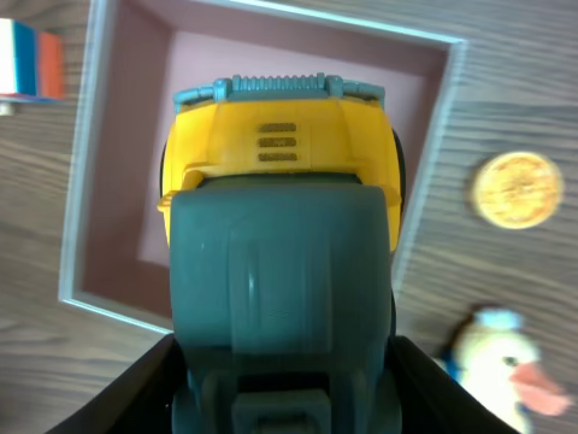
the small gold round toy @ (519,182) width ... 5.6cm
